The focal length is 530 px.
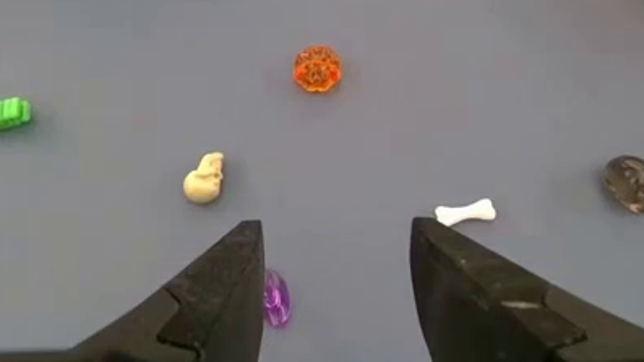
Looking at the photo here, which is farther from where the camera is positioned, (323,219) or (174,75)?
(174,75)

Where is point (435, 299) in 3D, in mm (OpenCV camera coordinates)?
(19, 20, 94)

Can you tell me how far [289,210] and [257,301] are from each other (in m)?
0.144

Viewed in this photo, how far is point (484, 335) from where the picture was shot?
0.077m

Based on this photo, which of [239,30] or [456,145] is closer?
[456,145]

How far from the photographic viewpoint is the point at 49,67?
26.7cm

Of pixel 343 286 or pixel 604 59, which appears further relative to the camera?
pixel 604 59

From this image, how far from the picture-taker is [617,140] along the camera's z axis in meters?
0.244

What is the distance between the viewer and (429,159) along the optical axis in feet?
0.799

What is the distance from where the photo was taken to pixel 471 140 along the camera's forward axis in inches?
9.70

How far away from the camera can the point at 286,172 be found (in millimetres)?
244

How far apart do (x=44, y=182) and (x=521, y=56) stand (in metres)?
0.239

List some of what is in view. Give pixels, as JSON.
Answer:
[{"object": "purple trinket", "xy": [274, 297]}]

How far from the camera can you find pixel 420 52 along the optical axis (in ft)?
0.863

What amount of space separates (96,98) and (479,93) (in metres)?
0.189

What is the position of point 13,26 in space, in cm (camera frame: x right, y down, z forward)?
(-17.1, -8.5, 27.7)

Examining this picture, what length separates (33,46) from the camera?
272 millimetres

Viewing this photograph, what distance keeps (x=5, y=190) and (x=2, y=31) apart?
0.096 m
